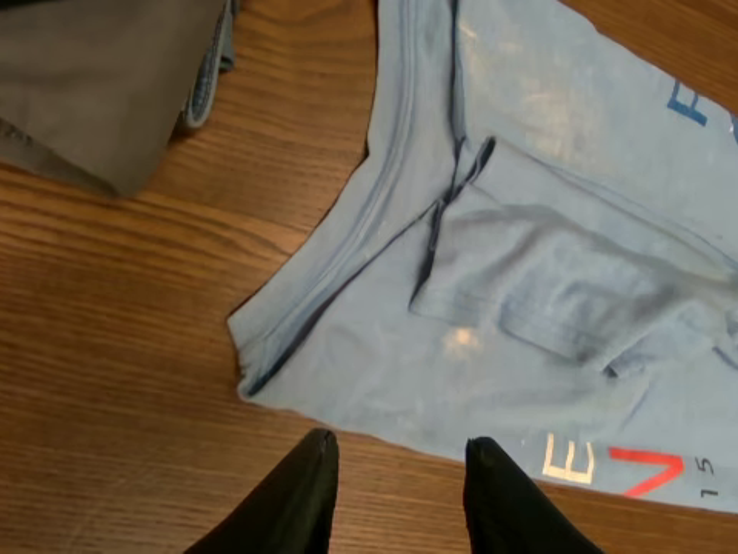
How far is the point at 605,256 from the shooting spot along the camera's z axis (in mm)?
287

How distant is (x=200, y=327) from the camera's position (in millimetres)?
238

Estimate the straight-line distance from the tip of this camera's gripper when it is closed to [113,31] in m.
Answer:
0.15

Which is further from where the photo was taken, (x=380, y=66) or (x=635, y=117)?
(x=635, y=117)

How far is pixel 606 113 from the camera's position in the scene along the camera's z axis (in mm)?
288

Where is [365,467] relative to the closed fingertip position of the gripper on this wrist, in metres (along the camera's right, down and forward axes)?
(-0.008, 0.063, 0.160)

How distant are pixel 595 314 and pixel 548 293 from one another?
35mm

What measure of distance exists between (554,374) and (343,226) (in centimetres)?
14.6

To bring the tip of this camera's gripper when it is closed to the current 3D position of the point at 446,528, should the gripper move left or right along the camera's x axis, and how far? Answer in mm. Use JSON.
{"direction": "right", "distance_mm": 36}

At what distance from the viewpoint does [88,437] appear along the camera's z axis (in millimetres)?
227

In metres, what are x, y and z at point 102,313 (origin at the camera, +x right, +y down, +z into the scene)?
(-0.118, 0.016, 0.229)

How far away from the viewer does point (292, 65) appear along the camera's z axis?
24.8 cm

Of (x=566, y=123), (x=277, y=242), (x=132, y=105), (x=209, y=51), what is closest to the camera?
(x=132, y=105)

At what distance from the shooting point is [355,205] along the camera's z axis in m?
0.25

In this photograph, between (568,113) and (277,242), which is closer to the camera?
(277,242)

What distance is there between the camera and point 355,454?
0.832ft

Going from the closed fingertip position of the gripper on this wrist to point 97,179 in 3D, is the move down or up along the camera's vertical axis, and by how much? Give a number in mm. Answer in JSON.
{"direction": "up", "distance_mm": 67}

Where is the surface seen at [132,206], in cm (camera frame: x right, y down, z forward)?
(-10.6, -3.2, 23.2)

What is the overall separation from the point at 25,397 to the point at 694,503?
0.37 m

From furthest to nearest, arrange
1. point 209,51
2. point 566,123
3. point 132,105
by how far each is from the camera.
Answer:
point 566,123
point 209,51
point 132,105

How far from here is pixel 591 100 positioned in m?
0.29

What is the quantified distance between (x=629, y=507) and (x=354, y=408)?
0.18 meters

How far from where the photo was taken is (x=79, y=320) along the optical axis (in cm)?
22.7

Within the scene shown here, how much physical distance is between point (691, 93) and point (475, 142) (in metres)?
0.16

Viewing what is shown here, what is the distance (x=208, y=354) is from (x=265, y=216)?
7.0 cm

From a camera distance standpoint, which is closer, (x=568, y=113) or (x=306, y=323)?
(x=306, y=323)

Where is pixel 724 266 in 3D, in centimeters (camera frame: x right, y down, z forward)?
(23.2, -0.7, 30.8)
